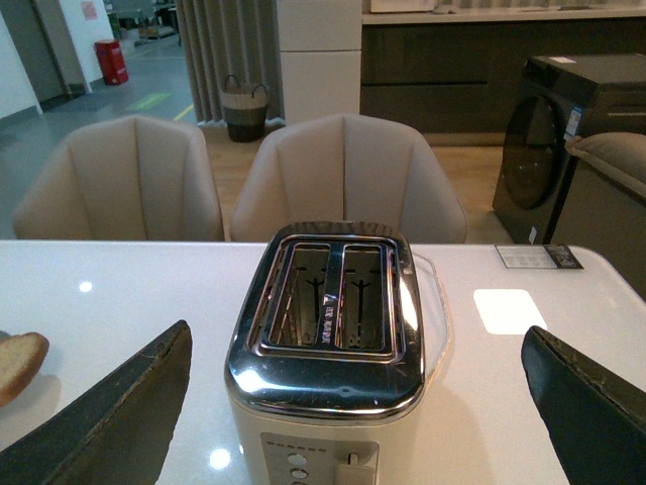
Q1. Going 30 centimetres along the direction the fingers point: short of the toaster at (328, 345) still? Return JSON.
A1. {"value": false}

